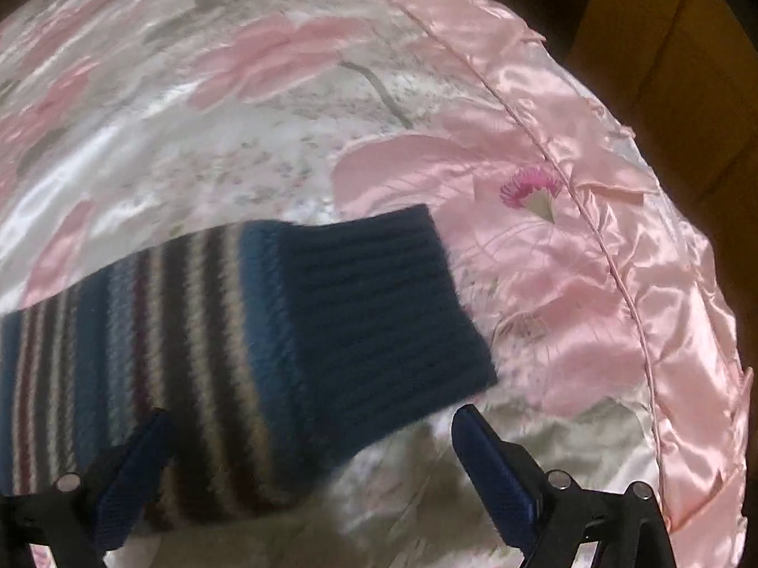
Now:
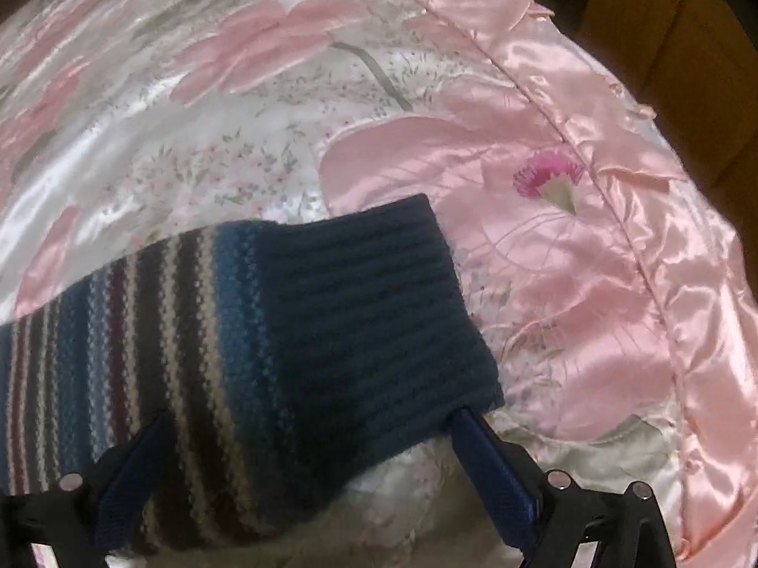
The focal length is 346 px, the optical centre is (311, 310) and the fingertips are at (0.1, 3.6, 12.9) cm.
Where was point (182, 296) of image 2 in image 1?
[208, 285]
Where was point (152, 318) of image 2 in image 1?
[177, 304]
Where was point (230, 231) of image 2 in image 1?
[254, 229]
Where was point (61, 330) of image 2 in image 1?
[79, 316]
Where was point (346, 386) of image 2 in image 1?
[357, 367]
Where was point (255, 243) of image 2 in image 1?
[277, 240]
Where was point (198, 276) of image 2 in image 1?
[224, 268]
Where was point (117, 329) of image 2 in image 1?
[140, 314]
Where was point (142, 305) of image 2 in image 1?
[167, 292]
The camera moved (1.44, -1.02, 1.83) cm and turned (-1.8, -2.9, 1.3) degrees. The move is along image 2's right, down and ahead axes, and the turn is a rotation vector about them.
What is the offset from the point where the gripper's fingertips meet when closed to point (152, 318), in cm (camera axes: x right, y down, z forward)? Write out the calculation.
Match in image 1: (177, 304)
Lens distortion: too large to triangulate
Depth: about 13.7 cm
Right of the camera: about -6.8 cm
Down from the camera: about 0.3 cm
From the fingertips = (right, down, depth) - fingertips = (-6.8, 0.3, 13.7) - (0.1, 3.6, 12.9) = (-6.9, -3.3, 0.8) cm
Between the fingers? no
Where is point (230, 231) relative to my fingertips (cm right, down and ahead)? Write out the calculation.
Match in image 1: (254, 229)
Lens distortion: small
Without the rotation = (254, 229) rotated by (1.8, 2.9, -1.3) degrees = (270, 219)
Parallax in x = 270 - 230 = 40 px
Pixels from centre = 270 - 311 = -41 px
Depth = (focal length * move right - pixels from centre * move ahead) / parallax = (346 * 1.44 - (-41) * 1.83) / 40 = (498.24 - (-75.03)) / 40 = 573.27 / 40 = 14.3 cm
Right of the camera: about -3.5 cm
Down from the camera: about -3.4 cm
From the fingertips = (right, down, depth) - fingertips = (-3.5, -3.4, 14.3) - (0.1, 3.6, 12.9) = (-3.6, -7.0, 1.4) cm
Between the fingers? no
